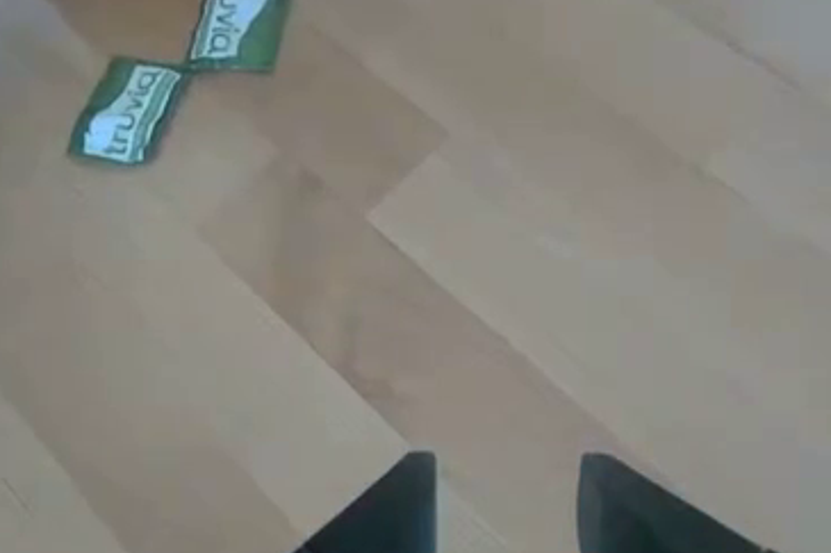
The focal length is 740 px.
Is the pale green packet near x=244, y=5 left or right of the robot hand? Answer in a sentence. The pale green packet near x=244, y=5 lies to the gripper's left.
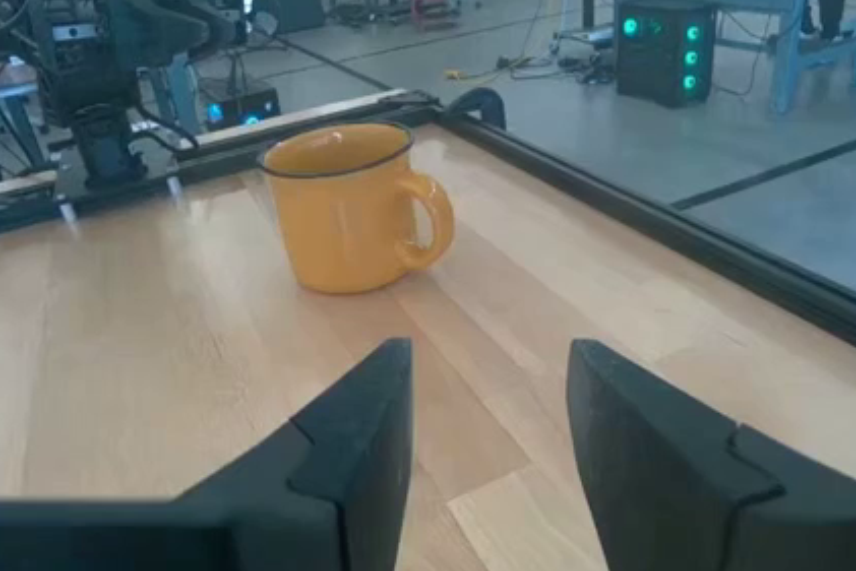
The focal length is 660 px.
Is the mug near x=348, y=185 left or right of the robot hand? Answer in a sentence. The mug near x=348, y=185 lies to the gripper's left.
